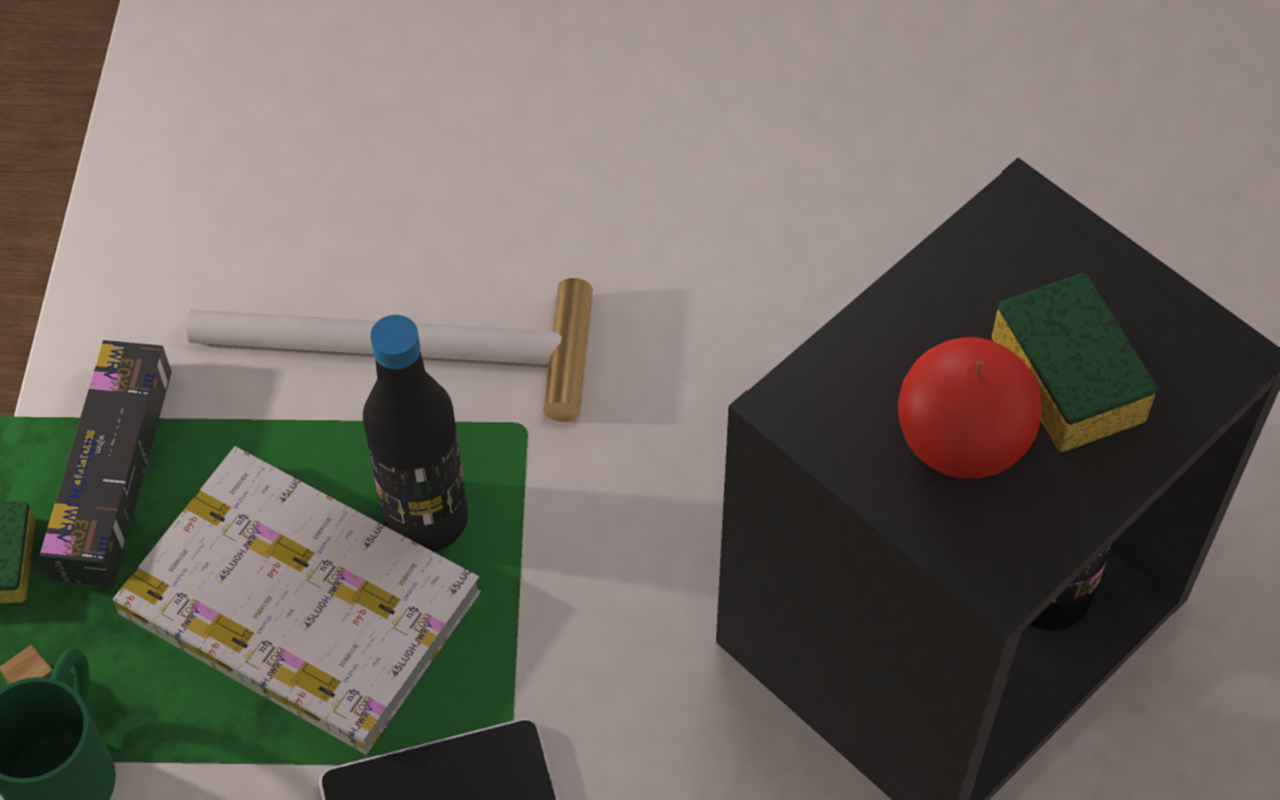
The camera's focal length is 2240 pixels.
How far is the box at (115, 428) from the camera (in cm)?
166.9
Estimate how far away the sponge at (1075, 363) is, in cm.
128.4
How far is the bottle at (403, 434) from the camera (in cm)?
146.0
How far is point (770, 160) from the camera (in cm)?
176.6
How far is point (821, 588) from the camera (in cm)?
134.8
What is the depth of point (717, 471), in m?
1.615
